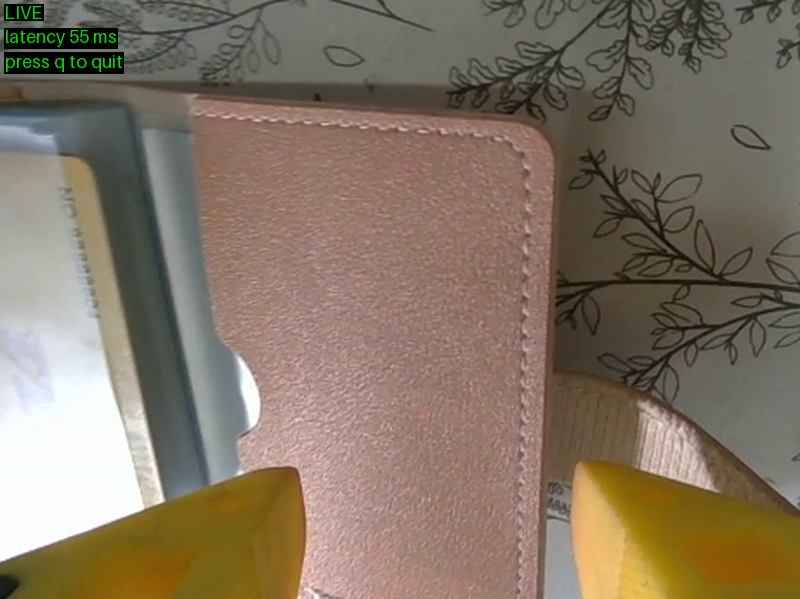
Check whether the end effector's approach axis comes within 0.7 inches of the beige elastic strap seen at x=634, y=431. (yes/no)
no

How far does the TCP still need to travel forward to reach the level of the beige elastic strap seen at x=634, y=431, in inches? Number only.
0.8

